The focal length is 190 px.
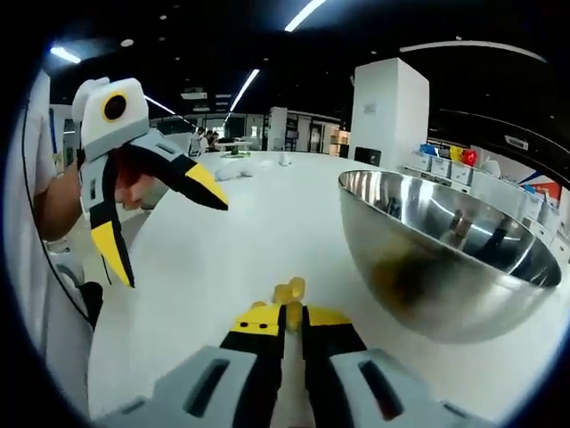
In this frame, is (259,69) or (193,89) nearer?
(259,69)

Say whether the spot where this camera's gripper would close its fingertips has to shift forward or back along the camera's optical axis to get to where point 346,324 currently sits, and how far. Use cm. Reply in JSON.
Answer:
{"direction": "back", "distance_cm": 5.0}

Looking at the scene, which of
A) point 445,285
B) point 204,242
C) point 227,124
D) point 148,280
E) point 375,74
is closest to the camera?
point 445,285

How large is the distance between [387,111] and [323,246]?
2.88 m

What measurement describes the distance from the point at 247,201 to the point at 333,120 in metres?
6.29

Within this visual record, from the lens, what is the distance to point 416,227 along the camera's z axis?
0.15 meters

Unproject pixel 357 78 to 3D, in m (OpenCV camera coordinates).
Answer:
(1.170, -2.488, 2.623)

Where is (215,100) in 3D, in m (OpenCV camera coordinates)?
(-2.533, -3.741, 4.966)

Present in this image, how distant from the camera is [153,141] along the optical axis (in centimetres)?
12.9

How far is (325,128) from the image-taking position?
5.64m

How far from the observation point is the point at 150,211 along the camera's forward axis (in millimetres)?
254

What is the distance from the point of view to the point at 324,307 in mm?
128

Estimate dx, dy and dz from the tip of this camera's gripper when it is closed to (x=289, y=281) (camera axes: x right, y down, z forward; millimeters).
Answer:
(-15, 2, 27)

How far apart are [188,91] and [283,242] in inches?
242.30

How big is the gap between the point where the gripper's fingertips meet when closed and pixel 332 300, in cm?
2.4

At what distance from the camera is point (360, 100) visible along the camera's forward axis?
2.69 metres

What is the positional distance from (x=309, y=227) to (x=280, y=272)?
10.2 centimetres

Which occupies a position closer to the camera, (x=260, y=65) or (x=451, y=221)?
(x=451, y=221)

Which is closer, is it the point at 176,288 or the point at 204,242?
the point at 176,288

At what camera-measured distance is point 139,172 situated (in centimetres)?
12.8

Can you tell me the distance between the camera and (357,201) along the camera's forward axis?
3.25 inches

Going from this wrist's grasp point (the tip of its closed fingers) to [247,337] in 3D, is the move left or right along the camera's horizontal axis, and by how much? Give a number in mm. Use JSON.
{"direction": "left", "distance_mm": 30}

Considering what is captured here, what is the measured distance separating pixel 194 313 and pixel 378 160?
282.4 cm

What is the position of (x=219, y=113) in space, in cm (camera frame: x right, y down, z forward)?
(-254.6, -348.1, 547.4)

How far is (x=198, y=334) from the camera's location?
9.2cm

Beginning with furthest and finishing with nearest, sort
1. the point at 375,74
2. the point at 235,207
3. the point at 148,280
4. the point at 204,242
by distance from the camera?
the point at 375,74
the point at 235,207
the point at 204,242
the point at 148,280

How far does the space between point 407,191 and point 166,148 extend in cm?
23.2
